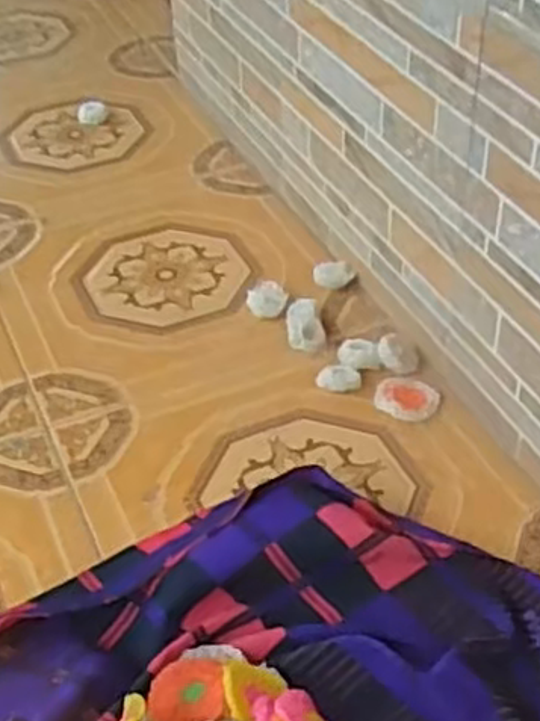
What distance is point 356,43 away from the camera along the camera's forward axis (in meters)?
0.986

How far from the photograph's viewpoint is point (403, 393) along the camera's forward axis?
0.979 metres

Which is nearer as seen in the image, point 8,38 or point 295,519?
point 295,519

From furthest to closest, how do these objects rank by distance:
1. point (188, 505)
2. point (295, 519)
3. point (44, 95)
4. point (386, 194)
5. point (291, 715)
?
point (44, 95)
point (386, 194)
point (188, 505)
point (295, 519)
point (291, 715)

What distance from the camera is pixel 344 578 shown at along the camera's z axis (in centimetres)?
82.0

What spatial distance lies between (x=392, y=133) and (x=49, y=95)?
72.3 centimetres

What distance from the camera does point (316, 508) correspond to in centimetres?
83.2

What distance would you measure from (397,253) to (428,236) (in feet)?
0.229

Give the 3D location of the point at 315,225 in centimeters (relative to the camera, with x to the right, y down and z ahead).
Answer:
(5.4, -15.9, 119.7)

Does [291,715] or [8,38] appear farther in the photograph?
[8,38]

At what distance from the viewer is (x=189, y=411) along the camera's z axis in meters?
0.991

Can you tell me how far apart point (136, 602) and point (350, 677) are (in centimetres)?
18.1

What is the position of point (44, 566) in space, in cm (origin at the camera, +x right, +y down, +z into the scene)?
(-19.6, 18.0, 85.8)

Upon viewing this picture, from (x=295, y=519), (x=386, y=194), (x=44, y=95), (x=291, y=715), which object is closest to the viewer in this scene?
(x=291, y=715)

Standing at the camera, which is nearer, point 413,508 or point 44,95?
point 413,508

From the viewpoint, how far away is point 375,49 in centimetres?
94.8

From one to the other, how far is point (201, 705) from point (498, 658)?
0.238 meters

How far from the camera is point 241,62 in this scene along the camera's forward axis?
4.194ft

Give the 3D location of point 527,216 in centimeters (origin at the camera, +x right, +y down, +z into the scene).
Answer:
(20.6, -11.4, 80.3)

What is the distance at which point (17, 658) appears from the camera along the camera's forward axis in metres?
0.752

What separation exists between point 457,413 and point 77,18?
1.081 metres

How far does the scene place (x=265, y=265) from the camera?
1172 millimetres

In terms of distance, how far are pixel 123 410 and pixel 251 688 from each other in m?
0.375
